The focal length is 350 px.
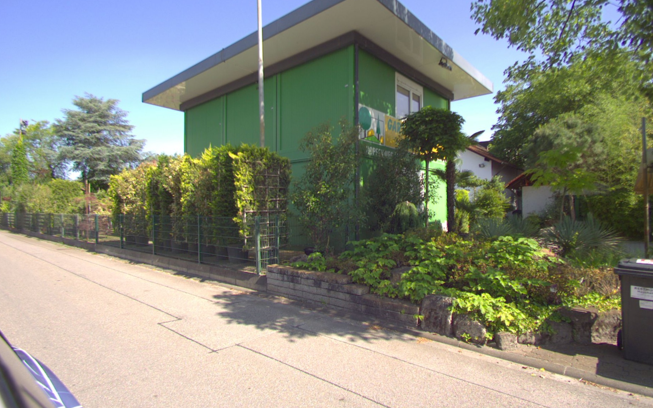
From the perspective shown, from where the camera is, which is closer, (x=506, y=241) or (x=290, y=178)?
(x=506, y=241)

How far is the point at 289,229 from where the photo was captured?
26.1ft

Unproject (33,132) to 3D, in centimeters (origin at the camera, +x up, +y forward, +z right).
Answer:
(952, 4886, -4035)

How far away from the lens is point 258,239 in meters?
6.67

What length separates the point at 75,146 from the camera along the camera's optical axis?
52.1 meters

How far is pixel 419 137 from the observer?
365 inches

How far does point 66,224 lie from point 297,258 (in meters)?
15.4

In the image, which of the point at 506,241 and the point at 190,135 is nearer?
the point at 506,241

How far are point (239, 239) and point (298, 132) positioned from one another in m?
4.37

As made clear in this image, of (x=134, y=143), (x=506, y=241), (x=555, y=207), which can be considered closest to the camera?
(x=506, y=241)

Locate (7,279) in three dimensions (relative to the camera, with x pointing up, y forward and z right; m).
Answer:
(-1.63, 7.91, -7.09)

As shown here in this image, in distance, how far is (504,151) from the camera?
26.4m

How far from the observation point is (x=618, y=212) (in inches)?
613

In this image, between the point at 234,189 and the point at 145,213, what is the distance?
5.40 meters

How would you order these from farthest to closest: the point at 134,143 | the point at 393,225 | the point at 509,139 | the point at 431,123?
the point at 134,143, the point at 509,139, the point at 431,123, the point at 393,225

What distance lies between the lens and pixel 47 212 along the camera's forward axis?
1957 cm

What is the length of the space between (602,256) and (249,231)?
622 centimetres

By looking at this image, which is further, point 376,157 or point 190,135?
point 190,135

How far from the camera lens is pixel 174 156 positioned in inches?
391

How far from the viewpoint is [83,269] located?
943cm

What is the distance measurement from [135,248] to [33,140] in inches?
2090

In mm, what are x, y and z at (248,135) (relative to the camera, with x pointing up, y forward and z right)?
(2269, 11983, -2640)

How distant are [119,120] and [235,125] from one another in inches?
1964
